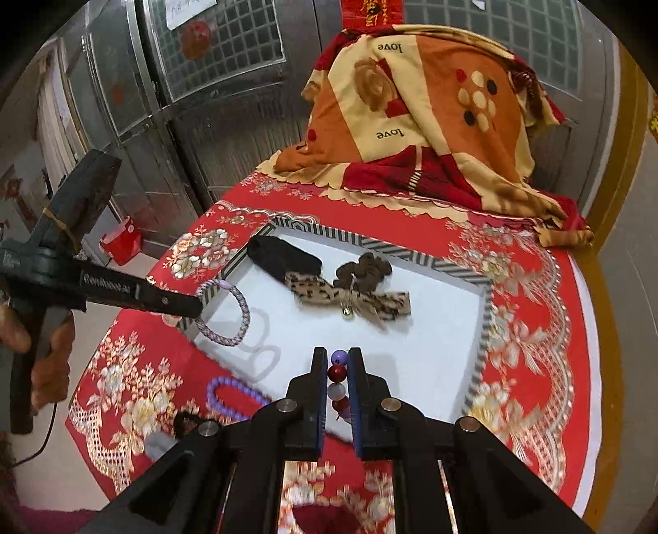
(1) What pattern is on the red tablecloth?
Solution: Cream and gold flowers
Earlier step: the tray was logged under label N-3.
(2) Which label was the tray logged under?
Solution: N-3
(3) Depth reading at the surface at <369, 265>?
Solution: Roughly 30.2 centimeters.
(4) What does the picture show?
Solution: A gripper holds a beaded bracelet over a white tray of hair ties on a red floral tablecloth, with a folded patterned cloth behind and a hand holding another black device at the left.
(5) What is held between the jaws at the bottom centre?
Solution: It is a beaded bracelet with purple, dark red and pale beads.
